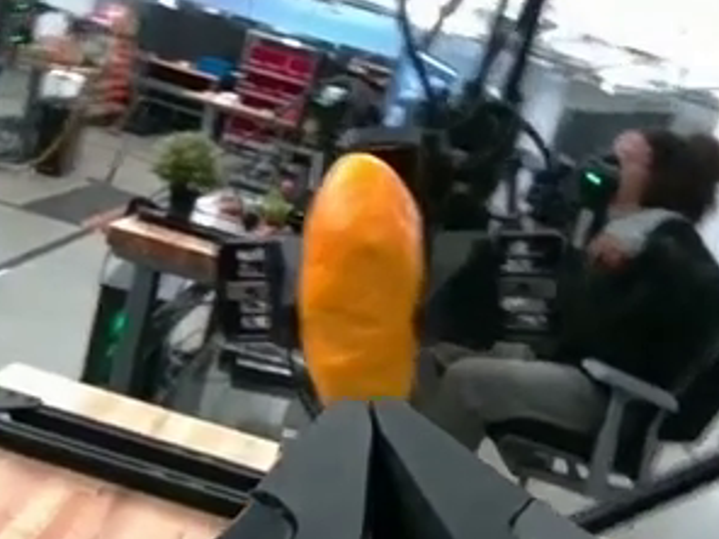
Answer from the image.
**What distance is the spot at (695, 108) from the camera at?**
roughly 4.95 meters

**Please tell me the depth of the spot at (44, 333) as seen from the camera.**
roughly 3.18 meters

**Could you estimate how far the spot at (149, 450) is from the camera?**
roughly 0.76 meters

**What's the depth to the spot at (6, 129)?**
roughly 5.50 meters

**What's the distance from my viewpoint to the spot at (6, 418)?**
roughly 0.74 meters

**Tell me how far into the scene the spot at (477, 297) sits, measured from the camera.**
roughly 0.44 meters

**Estimate the camera's range to the spot at (168, 6).**
roughly 5.38 meters

